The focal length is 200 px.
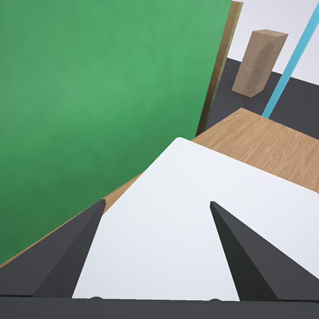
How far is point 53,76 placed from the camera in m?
0.37

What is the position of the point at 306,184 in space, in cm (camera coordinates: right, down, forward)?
(36.8, 6.2, 48.9)

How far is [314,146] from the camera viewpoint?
62.3cm

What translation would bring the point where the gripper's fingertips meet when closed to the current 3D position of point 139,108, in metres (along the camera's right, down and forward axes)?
(-0.059, -0.189, 0.452)

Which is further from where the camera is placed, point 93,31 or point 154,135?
point 154,135

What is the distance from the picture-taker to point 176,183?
0.45 meters

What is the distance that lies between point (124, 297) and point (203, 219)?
0.19 meters

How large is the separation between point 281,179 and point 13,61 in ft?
1.99

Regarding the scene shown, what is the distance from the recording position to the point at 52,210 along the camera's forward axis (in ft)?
1.80

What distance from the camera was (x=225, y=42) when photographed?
51.09 inches

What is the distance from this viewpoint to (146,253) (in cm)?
32.3

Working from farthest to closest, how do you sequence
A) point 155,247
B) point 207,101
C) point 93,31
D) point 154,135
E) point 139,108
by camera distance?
point 207,101, point 154,135, point 139,108, point 93,31, point 155,247

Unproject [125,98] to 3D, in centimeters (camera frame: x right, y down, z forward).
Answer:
(-9.4, -16.7, 53.3)

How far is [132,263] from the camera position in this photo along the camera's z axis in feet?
1.02

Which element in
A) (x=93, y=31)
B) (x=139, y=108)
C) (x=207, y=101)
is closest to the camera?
(x=93, y=31)

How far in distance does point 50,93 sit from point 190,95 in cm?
53.5

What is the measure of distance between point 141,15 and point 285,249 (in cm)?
56.3

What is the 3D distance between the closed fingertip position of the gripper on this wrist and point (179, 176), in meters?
0.32

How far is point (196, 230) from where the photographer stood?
0.36 meters

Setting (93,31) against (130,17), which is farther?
(130,17)

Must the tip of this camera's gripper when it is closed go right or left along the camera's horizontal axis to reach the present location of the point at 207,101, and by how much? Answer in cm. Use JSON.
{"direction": "right", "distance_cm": 38.7}

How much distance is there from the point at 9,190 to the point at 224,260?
1.500 feet

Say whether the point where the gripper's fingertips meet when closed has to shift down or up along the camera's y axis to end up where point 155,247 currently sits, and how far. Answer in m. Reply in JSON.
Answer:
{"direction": "down", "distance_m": 0.118}

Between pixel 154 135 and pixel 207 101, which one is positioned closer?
pixel 154 135

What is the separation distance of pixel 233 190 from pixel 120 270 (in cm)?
28.8

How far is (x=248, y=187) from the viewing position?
458 millimetres

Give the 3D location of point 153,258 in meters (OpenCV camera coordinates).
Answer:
(-0.011, 0.162, 0.318)
